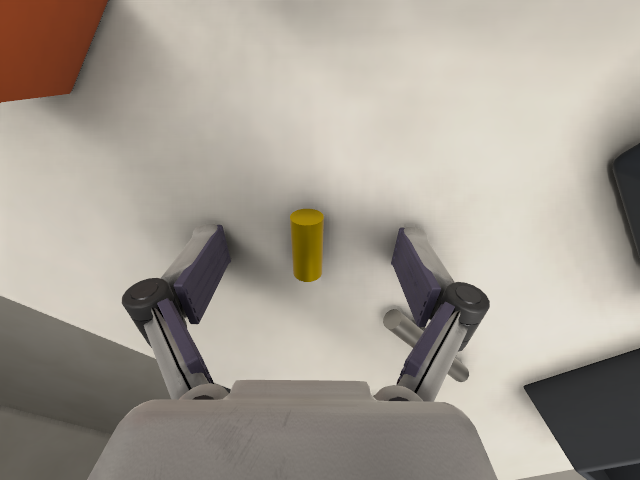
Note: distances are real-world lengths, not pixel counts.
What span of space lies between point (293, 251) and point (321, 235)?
17 mm

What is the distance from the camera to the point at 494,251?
141 millimetres

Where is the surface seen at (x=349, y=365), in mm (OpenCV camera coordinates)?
(25, 105, 210)

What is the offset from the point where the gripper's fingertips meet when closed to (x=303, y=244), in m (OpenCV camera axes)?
(-0.003, -0.001, -0.018)

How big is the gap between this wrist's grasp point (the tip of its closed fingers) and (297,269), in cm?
1.5

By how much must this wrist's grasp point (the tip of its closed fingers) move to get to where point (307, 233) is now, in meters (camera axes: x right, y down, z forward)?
(-0.001, -0.006, -0.021)

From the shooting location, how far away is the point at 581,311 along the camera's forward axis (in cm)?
17.0

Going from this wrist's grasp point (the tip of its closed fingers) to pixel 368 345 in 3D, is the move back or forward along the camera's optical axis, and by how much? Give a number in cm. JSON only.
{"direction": "forward", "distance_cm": 5.7}

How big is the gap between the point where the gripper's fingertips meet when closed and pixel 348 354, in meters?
0.112

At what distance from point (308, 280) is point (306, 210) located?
0.037m

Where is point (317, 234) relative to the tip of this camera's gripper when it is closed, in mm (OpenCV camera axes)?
(4, -6, -19)

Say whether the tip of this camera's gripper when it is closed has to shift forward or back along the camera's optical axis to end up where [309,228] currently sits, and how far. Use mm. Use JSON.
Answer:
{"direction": "back", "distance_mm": 23}

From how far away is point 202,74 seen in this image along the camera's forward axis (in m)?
0.093

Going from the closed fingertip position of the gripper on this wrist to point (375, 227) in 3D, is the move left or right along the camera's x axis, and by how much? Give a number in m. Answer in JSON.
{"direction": "right", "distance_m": 0.034}

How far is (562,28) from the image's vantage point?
0.281 feet

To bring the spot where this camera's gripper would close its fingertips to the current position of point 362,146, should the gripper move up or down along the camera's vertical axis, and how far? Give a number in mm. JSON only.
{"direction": "up", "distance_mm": 43}

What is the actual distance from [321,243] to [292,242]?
0.014 metres

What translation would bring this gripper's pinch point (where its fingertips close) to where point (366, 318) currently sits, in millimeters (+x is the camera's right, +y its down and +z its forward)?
(37, 51, 38)

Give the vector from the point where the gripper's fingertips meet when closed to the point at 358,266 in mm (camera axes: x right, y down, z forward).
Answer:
(27, 12, 11)

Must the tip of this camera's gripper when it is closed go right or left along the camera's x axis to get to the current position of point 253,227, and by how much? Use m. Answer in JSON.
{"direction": "left", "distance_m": 0.030}
